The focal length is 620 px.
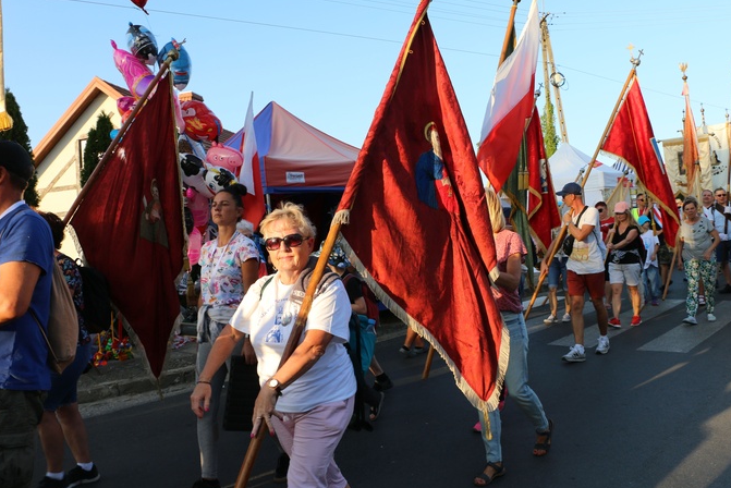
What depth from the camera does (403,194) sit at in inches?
128

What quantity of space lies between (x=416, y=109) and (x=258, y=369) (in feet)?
5.29

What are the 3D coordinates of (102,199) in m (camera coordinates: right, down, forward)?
(-1.90, -0.32, 4.46)

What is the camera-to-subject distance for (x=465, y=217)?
3418mm

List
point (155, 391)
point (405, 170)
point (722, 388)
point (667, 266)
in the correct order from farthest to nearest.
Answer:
point (667, 266), point (155, 391), point (722, 388), point (405, 170)

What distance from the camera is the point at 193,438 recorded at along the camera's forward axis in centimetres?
518

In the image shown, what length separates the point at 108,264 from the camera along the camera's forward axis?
14.5 ft

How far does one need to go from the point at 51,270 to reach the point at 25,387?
490 millimetres

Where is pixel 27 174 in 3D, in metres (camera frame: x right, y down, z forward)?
(-1.50, -0.31, 2.75)

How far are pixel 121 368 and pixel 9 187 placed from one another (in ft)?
17.7

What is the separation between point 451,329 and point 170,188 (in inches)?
98.2

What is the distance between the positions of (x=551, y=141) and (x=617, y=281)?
2555cm

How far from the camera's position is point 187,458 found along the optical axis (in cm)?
473

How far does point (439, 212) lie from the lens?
11.0 ft

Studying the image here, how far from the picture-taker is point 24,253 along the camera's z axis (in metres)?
2.46

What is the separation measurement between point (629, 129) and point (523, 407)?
16.7ft

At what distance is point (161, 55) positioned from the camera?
26.5 ft

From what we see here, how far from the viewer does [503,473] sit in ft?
13.4

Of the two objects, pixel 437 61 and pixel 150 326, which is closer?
pixel 437 61

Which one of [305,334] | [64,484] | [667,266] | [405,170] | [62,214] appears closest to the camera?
[305,334]

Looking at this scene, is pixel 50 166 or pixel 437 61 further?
pixel 50 166

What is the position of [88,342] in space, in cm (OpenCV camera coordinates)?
(-182, 65, 406)

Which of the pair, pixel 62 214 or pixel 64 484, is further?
pixel 62 214
